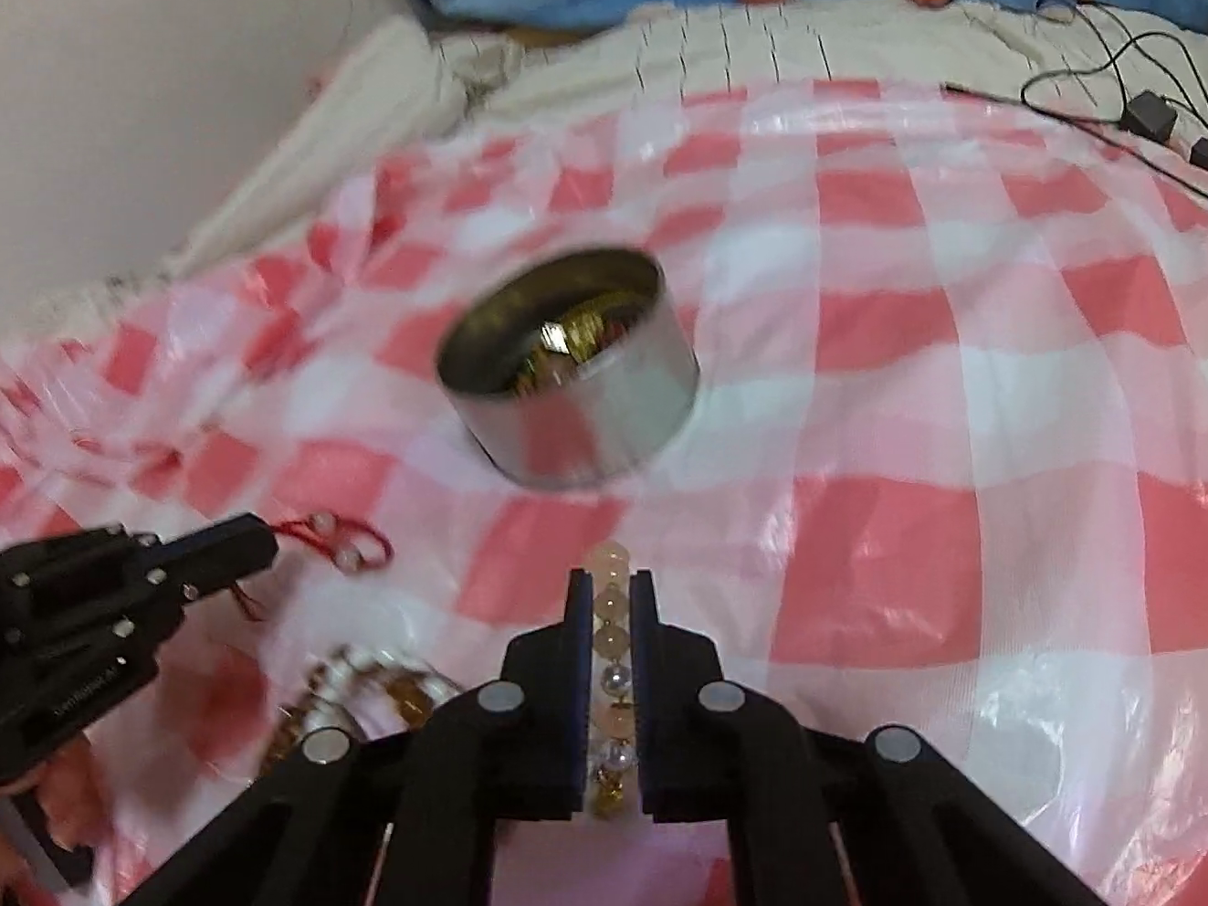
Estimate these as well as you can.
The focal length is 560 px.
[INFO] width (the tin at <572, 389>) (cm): 8.8
